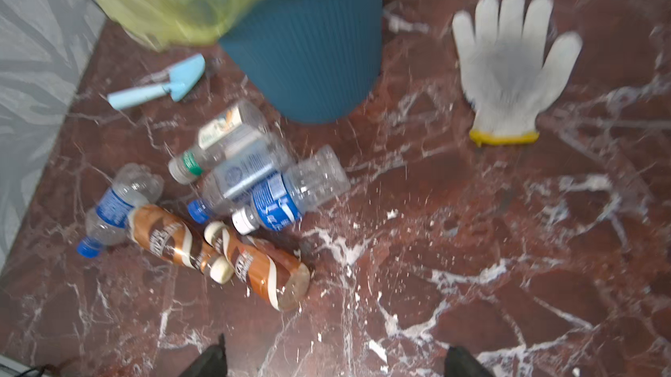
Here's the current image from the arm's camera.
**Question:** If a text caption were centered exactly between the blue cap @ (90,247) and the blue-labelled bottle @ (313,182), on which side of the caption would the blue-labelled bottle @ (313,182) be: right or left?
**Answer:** right

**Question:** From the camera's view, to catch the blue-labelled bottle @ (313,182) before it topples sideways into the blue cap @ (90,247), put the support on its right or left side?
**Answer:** left

